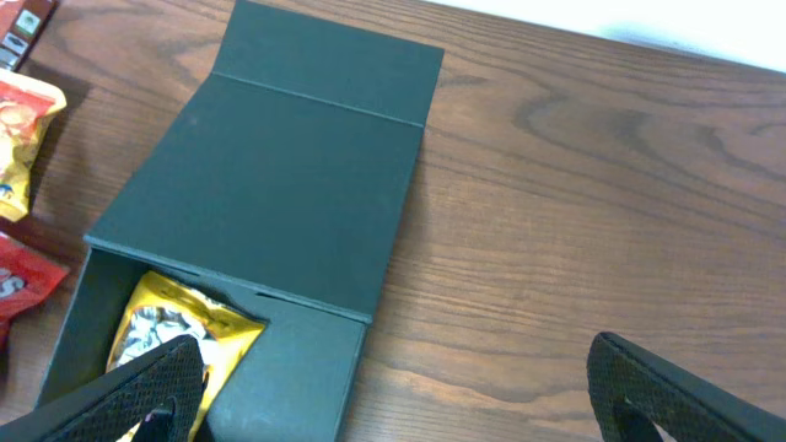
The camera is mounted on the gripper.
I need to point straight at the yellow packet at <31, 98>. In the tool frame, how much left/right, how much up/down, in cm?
left: 30.5, up: 2.5

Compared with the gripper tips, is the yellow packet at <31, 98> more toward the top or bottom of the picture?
top

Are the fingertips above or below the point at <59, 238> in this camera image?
below

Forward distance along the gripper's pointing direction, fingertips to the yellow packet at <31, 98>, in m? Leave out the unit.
0.272

